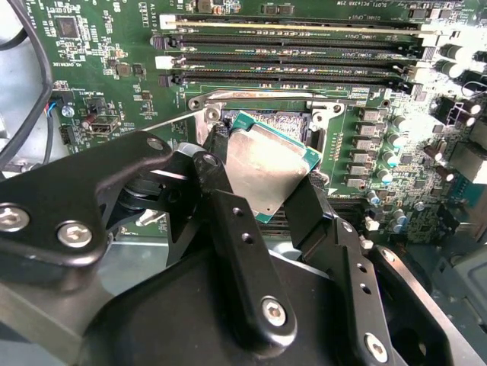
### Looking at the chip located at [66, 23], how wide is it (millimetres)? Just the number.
11

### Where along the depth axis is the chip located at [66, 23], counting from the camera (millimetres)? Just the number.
175

